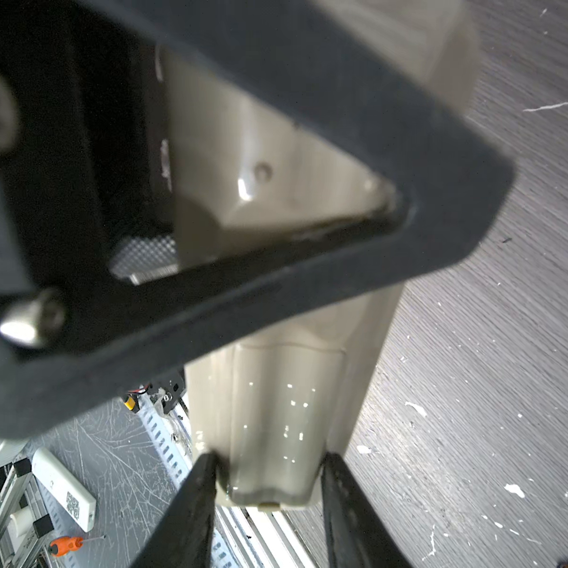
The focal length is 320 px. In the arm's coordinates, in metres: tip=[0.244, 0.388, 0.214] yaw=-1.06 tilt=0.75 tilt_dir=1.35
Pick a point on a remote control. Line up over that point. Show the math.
Remote control: pixel (279, 403)
Going straight down, the gripper lands at: (267, 470)
Error right in the picture ≈ 0.014 m
Error up in the picture ≈ 0.024 m
Picture right, in the arm's axes = (cos(yaw), sin(yaw)) = (cos(-1.06), sin(-1.06)) = (0.489, -0.872)
Picture up, in the arm's axes = (-sin(yaw), cos(yaw)) = (0.872, 0.489)
Move = error right × picture right + error up × picture up = 0.014 × (0.489, -0.872) + 0.024 × (0.872, 0.489) = (0.028, 0.000) m
Target = tip + move = (0.244, 0.388) + (0.028, 0.000) = (0.272, 0.388) m
Length of the move = √(0.028² + 0.000²) = 0.028 m
Already lined up (within 0.02 m)? 0.028 ≥ 0.02, so no
